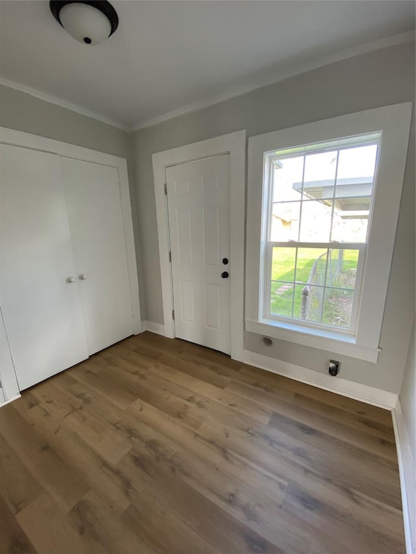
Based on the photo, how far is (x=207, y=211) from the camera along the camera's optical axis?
7.17ft

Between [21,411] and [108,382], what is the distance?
62 cm

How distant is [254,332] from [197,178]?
1570 millimetres

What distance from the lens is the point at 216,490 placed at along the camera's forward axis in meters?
1.17

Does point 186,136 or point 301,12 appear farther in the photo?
point 186,136

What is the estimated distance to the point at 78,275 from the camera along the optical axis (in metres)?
2.20

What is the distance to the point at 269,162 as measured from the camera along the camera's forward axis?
1.83 m

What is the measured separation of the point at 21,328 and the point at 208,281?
165 cm

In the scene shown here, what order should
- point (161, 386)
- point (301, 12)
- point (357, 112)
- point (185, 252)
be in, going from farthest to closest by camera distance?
1. point (185, 252)
2. point (161, 386)
3. point (357, 112)
4. point (301, 12)

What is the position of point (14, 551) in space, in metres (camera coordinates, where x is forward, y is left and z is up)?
(0.96, 0.83, -1.18)

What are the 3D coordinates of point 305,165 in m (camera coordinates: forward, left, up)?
(1.72, -0.75, 0.86)

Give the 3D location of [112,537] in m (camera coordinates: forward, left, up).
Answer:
(1.00, 0.42, -1.16)

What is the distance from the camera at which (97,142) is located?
2.25m

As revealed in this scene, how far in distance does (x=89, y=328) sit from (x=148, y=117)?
2.26m

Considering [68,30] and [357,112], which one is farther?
[357,112]

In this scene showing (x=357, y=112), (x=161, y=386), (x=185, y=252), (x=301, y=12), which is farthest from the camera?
(x=185, y=252)

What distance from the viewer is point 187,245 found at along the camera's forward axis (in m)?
2.40

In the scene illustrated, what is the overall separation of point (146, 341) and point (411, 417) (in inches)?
93.7

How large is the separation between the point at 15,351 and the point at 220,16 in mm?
2634

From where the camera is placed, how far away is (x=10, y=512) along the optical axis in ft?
3.62

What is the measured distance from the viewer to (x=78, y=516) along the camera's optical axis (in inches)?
42.6

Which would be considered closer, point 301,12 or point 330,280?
point 301,12

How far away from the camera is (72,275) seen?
2135 millimetres
